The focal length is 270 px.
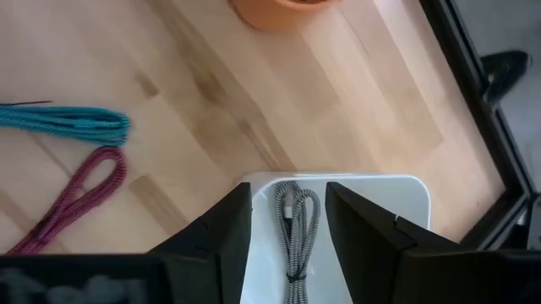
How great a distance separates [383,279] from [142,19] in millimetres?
227

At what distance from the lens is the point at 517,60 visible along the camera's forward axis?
0.297 metres

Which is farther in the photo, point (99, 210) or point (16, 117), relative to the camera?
point (99, 210)

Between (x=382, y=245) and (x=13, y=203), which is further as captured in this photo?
(x=13, y=203)

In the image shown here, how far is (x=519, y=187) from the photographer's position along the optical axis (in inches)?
13.03

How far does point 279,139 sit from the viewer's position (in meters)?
0.245

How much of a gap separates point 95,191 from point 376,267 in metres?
0.198

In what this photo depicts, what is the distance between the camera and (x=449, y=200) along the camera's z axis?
1.028 feet

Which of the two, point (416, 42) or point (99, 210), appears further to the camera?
point (416, 42)

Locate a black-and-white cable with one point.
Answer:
[294, 228]

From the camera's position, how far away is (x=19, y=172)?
185 millimetres

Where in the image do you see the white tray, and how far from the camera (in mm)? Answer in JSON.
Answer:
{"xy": [396, 190], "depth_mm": 212}

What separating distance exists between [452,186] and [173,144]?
0.306m

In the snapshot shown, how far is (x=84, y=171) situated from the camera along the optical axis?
19.5 centimetres

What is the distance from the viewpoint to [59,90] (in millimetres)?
191

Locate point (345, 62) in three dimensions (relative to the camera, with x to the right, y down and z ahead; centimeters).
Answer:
(7.3, -8.4, 26.3)

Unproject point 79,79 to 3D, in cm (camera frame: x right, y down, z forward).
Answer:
(-13.6, -5.0, 19.4)

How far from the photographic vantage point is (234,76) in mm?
230

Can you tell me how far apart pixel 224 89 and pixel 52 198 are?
0.484 feet
